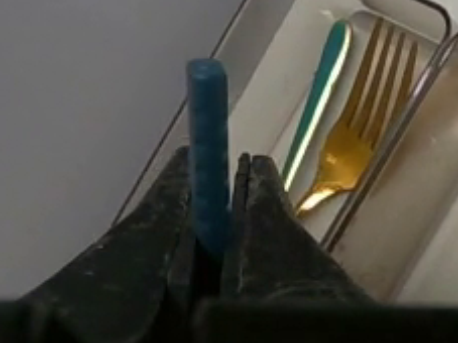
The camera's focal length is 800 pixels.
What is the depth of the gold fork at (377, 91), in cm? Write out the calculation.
True size ≈ 6.8 cm
Endpoints: (334, 195), (402, 33)
Size in the image = sqrt((402 - 334)^2 + (195 - 33)^2) = 176 px
Depth = focal length * true size / size in the image = 800 * 6.8 / 176 = 30.9 cm
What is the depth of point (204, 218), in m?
0.10
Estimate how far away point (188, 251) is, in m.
0.10
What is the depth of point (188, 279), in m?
0.09
